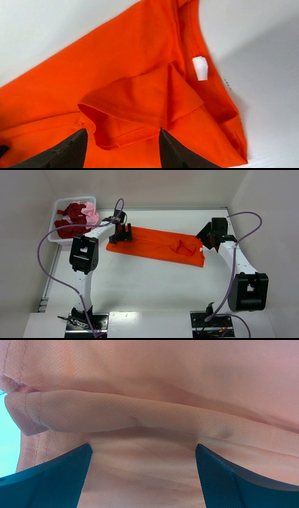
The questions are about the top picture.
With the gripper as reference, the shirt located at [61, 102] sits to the left.
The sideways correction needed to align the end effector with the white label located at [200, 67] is 82 mm right.
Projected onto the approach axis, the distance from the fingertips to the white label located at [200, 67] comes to 103 mm.
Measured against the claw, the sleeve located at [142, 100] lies right.
